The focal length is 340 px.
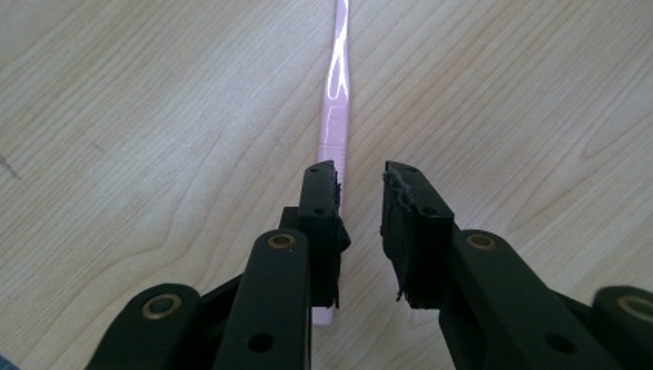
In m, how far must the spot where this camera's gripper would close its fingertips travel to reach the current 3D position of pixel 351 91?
0.059

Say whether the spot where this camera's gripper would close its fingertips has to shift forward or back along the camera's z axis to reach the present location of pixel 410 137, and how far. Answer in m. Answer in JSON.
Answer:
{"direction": "forward", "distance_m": 0.042}

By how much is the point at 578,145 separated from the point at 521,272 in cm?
13.1

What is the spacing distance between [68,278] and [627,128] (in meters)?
0.272

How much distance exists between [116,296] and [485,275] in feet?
0.526

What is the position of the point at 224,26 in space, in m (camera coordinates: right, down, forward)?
(-0.045, -0.069, 0.144)

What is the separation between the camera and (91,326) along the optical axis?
0.507ft

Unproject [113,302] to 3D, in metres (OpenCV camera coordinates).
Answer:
(-0.099, 0.055, 0.154)

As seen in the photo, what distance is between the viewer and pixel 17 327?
6.01 inches

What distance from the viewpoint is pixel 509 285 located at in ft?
0.198

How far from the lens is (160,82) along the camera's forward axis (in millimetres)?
145

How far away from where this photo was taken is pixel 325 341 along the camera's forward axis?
161 millimetres

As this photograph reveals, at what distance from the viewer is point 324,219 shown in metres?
0.077

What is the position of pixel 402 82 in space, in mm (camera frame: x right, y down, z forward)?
(34, -46, 151)

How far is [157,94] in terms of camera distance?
146mm

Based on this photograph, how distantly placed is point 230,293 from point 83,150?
12.2 centimetres

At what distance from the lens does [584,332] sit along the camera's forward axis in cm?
5.1

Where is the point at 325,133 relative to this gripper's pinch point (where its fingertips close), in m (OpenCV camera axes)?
(-0.010, -0.025, 0.037)

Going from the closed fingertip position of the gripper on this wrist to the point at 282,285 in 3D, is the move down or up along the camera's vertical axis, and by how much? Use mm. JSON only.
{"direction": "down", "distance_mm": 16}

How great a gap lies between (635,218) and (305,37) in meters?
0.181

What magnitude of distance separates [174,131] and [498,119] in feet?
0.484

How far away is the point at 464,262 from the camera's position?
0.221 feet
